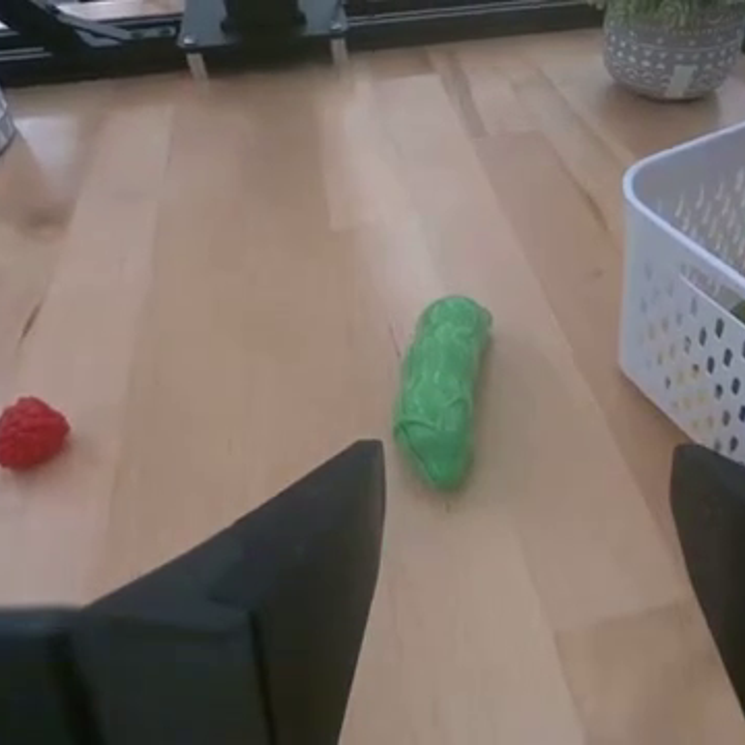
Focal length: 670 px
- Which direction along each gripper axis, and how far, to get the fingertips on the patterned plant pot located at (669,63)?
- right 11.7 cm, then up 8.8 cm, then forward 37.9 cm
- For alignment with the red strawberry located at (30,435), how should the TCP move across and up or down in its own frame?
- left 17.6 cm, then down 5.6 cm
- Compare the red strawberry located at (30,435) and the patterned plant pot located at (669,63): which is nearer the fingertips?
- the red strawberry
